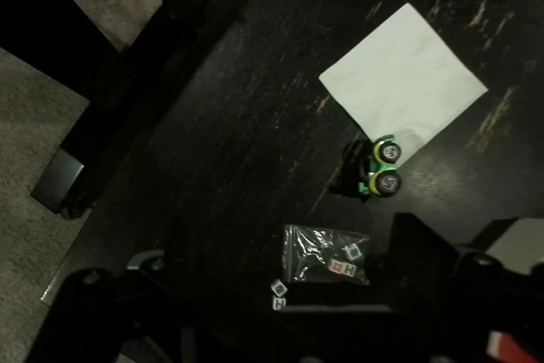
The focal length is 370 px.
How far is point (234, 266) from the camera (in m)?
0.517
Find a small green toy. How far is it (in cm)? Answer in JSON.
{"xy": [379, 184], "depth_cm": 44.9}
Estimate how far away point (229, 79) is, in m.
0.525
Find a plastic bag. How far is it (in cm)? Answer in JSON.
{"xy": [323, 253], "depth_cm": 50.1}
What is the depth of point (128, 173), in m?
0.528
